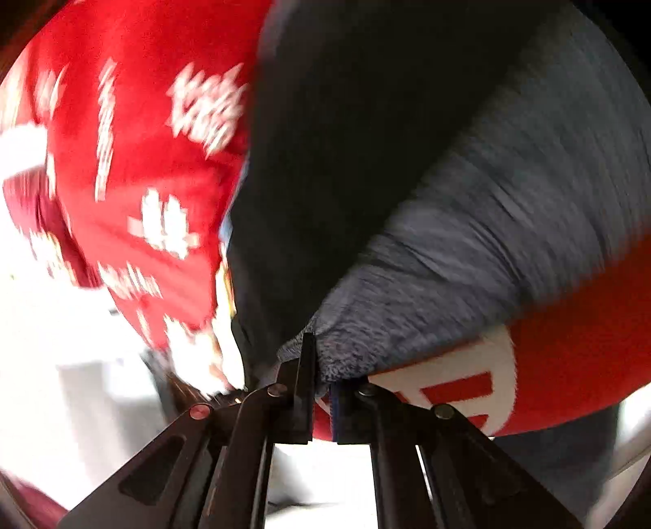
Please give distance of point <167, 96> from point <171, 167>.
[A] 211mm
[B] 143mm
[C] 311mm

[B]

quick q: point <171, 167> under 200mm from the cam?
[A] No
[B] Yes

[A]

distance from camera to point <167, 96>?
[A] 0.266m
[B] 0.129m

[A]

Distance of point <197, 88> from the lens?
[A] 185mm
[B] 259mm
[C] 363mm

[B]

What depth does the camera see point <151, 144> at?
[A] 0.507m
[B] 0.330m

[B]

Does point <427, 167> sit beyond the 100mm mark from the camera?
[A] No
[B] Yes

[A]

